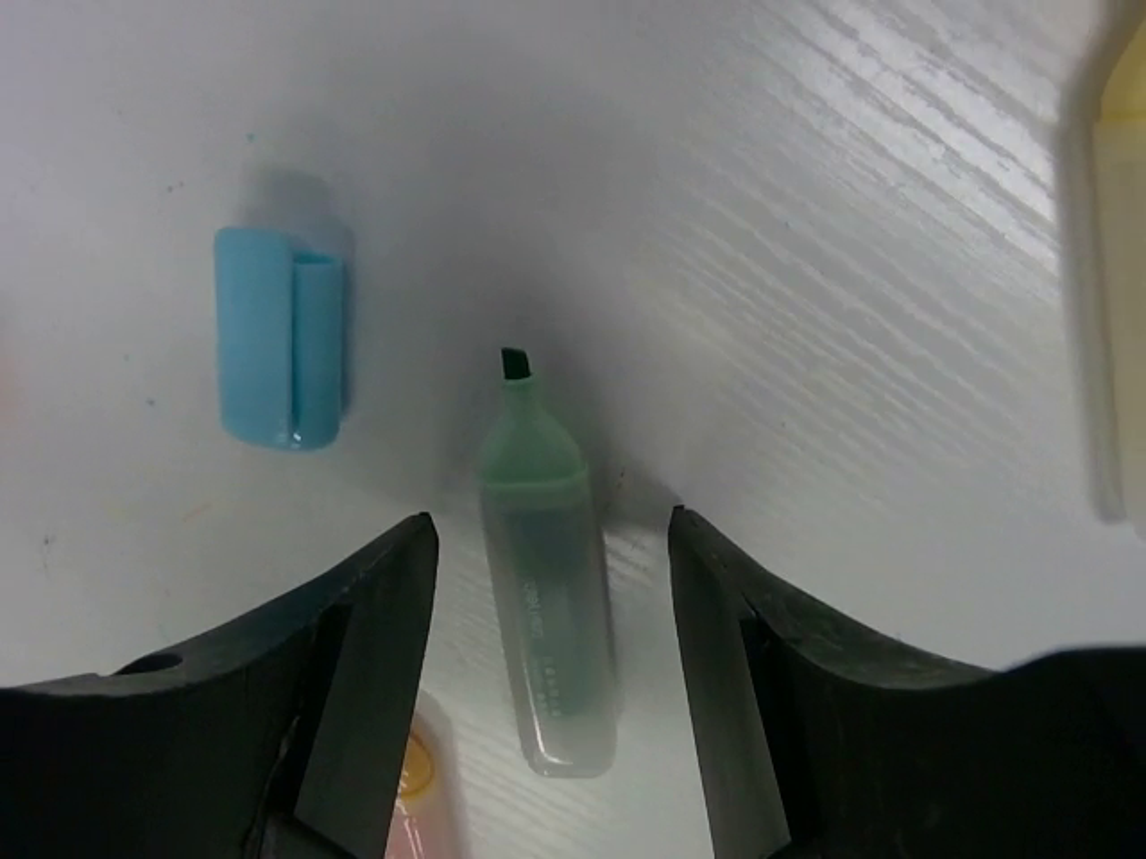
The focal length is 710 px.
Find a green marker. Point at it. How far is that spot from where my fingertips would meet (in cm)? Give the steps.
Where the fingertips would meet: at (551, 526), depth ~ 14.9 cm
Green marker: at (547, 609), depth ~ 15.5 cm
Forward = object depth - fingertip depth = 15.5 - 14.9 = 0.6 cm
Right of the fingertips ~ -0.1 cm
Down from the fingertips ~ 1.9 cm
Total distance = sqrt(forward**2 + right**2 + down**2) = sqrt(0.6**2 + (-0.1)**2 + 1.9**2) = 2.0 cm
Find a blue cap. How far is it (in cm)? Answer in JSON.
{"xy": [283, 335], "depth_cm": 13.2}
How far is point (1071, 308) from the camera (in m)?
0.129
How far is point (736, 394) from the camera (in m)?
0.142
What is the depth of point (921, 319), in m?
0.133
